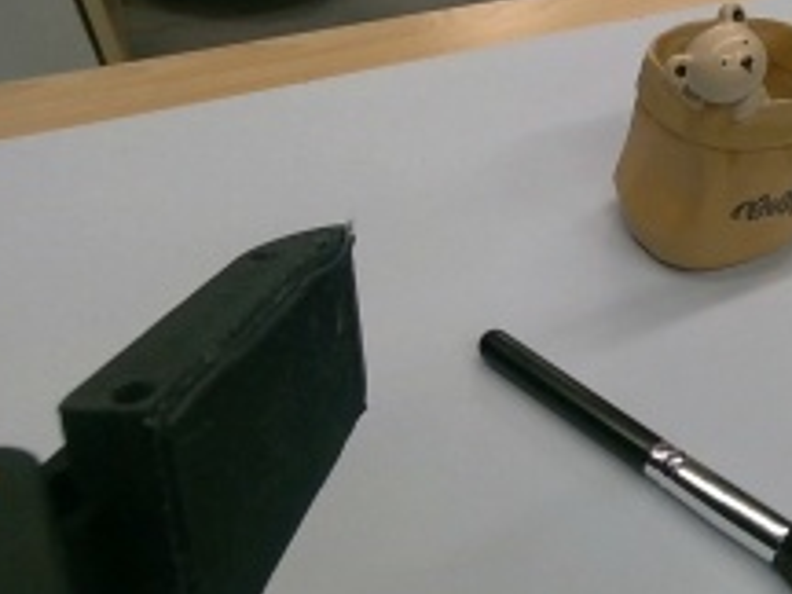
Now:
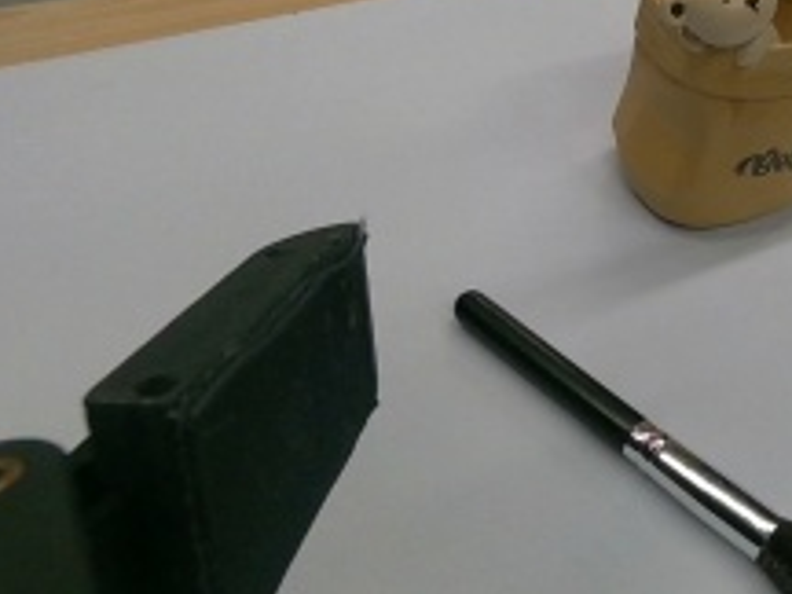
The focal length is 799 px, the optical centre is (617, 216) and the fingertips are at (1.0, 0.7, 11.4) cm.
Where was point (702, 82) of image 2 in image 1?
[701, 135]
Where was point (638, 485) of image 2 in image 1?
[657, 500]
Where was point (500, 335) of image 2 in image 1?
[524, 369]
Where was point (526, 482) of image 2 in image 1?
[553, 501]
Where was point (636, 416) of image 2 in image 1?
[654, 437]
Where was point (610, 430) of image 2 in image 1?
[631, 452]
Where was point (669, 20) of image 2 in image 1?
[672, 80]
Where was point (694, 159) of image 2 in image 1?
[694, 206]
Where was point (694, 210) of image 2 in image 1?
[695, 254]
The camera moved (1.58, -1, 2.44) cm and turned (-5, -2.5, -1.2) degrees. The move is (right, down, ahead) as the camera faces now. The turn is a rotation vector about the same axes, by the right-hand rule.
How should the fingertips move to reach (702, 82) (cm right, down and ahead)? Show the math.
Same point in image 1: (701, 135)
Lens distortion: small
Without the rotation = (701, 135) rotated by (5, 2.5, 1.2) degrees = (740, 65)
Disparity in x = 740 - 702 = 38 px
Pixels from centre = 740 - 617 = 123 px
Depth = (focal length * move right - pixels from centre * move ahead) / disparity = (799 * 1.58 - 123 * 2.44) / 38 = (1262.42 - 300.12) / 38 = 962.3 / 38 = 25.3 cm
Right of the camera = (x - centre x) * depth / focal length = (702 - 617) * 25.3 / 799 = 2.7 cm
Down from the camera = (y - centre y) * depth / focal length = (82 - 216) * 25.3 / 799 = -4.2 cm
Offset = (right, down, depth) - fingertips = (2.7, -4.2, 25.3) - (1.0, 0.7, 11.4) = (1.7, -4.9, 13.9) cm
Between the fingers? no
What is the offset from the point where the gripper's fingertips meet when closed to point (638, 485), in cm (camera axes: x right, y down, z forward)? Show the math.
Same point in image 1: (657, 500)
Lens distortion: small
Without the rotation = (657, 500) rotated by (5, 2.5, 1.2) degrees = (685, 425)
Disparity in y = 425 - 485 = -60 px
Pixels from centre = 425 - 216 = 209 px
Depth = (focal length * move down - pixels from centre * move ahead) / disparity = (799 * (-1) - 209 * 2.44) / (-60) = (-799 - 509.96) / (-60) = -1308.96 / (-60) = 21.8 cm
Right of the camera = (x - centre x) * depth / focal length = (638 - 617) * 21.8 / 799 = 0.6 cm
Down from the camera = (y - centre y) * depth / focal length = (485 - 216) * 21.8 / 799 = 7.3 cm
Offset = (right, down, depth) - fingertips = (0.6, 7.3, 21.8) - (1.0, 0.7, 11.4) = (-0.4, 6.6, 10.4) cm
Between the fingers? no
